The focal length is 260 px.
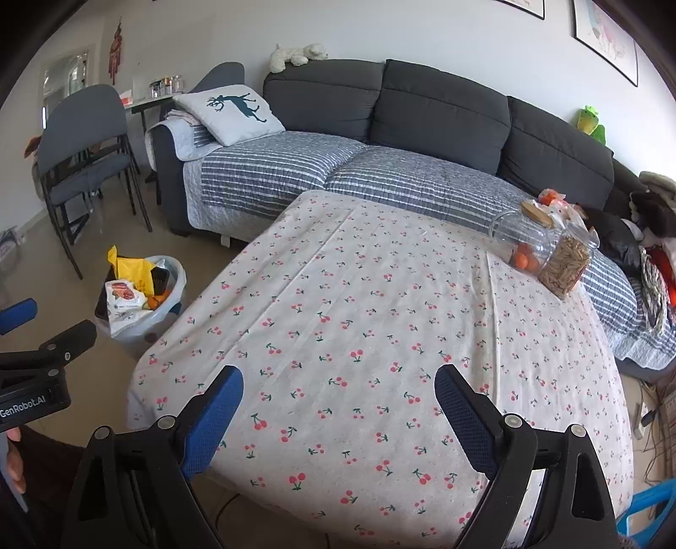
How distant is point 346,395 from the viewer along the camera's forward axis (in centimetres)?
24.8

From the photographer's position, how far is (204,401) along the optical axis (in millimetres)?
79

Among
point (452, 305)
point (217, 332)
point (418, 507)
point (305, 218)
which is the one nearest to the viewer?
point (418, 507)

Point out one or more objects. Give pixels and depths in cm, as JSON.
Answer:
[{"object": "deer cushion", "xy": [230, 112], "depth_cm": 71.7}, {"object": "dark grey sofa", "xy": [440, 106], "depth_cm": 80.1}, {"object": "striped quilt", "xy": [338, 173], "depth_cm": 64.6}, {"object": "cherry-print tablecloth", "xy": [380, 338], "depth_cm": 30.8}]

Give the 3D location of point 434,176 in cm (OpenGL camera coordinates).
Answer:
(27.5, 35.0, -66.2)

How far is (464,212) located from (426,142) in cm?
53.1

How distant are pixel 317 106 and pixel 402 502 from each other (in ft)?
4.168

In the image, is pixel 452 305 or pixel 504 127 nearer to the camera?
pixel 452 305

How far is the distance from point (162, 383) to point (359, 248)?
0.361 m

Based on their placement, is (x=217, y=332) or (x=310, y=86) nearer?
(x=217, y=332)

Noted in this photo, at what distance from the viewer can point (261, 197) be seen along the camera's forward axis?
0.702 meters

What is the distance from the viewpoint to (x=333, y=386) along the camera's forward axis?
25.4cm

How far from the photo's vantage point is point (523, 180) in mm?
795

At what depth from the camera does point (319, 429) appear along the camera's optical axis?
0.218 meters

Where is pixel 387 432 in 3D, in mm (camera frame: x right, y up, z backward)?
(45, -127, -220)

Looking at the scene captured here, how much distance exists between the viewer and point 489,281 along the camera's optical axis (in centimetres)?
41.0

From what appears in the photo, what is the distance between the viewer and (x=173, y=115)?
0.660 meters

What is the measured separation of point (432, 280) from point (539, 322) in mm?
212
